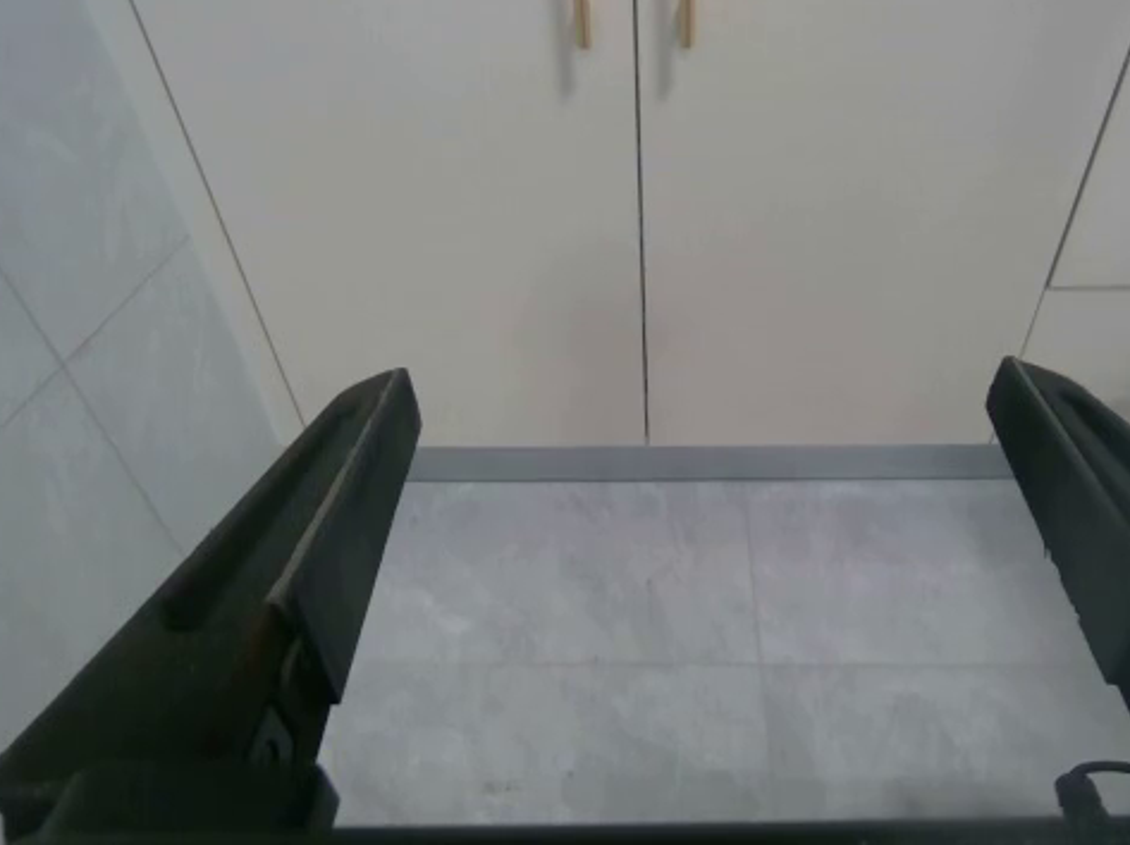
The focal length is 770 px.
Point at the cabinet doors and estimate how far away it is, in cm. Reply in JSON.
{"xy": [629, 201], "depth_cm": 73.9}
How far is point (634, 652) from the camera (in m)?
0.85
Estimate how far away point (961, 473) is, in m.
1.05
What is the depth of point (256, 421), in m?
0.88
